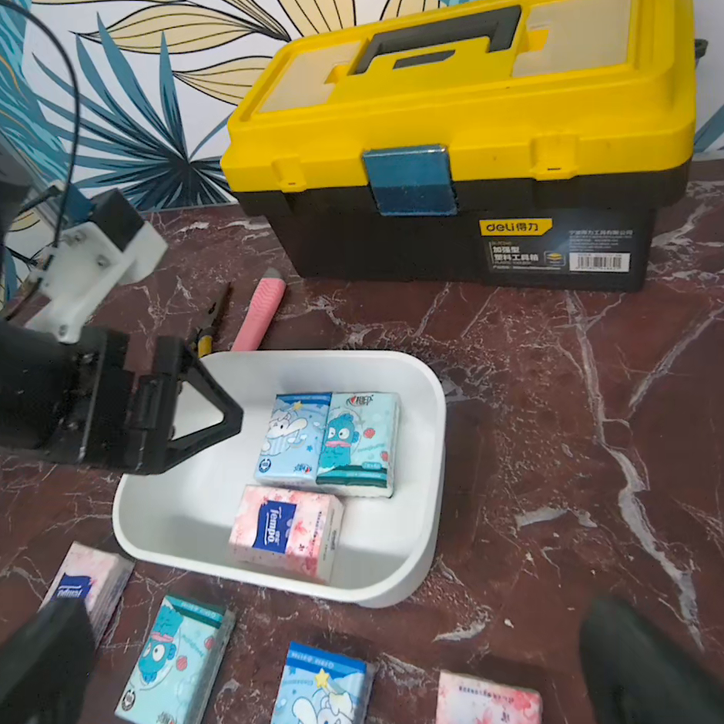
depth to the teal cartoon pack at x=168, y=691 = 0.337 meters
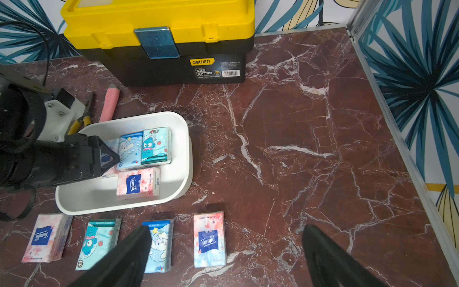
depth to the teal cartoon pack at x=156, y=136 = 0.346 meters
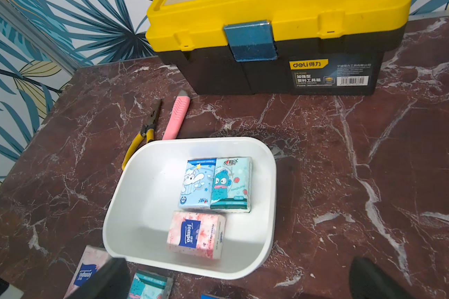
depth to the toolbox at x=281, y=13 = 0.287 meters
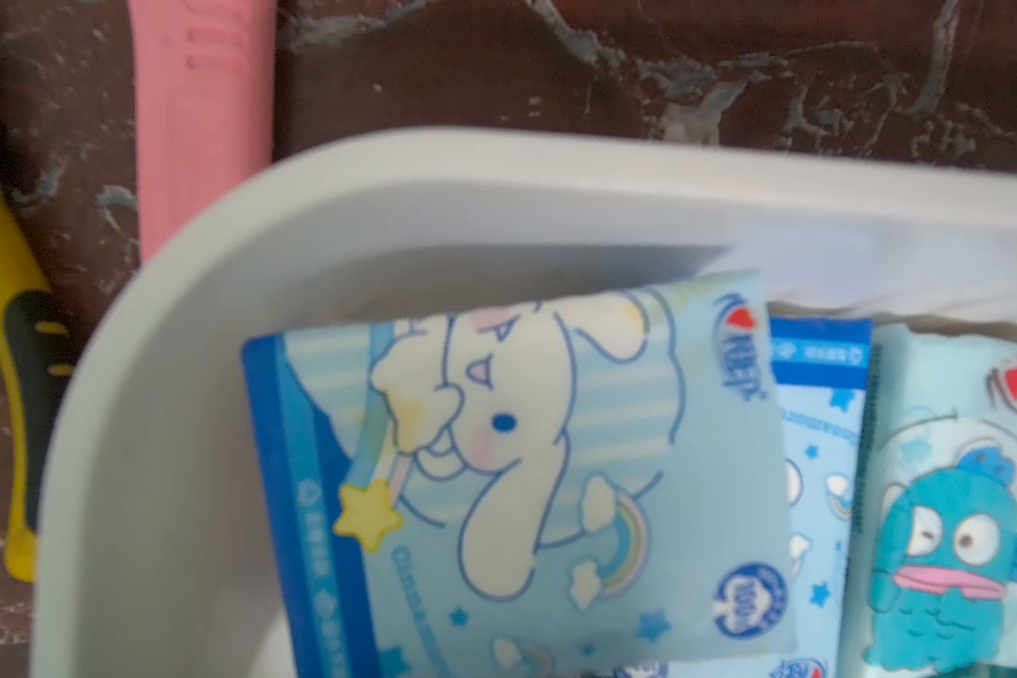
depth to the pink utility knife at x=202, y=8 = 0.107 meters
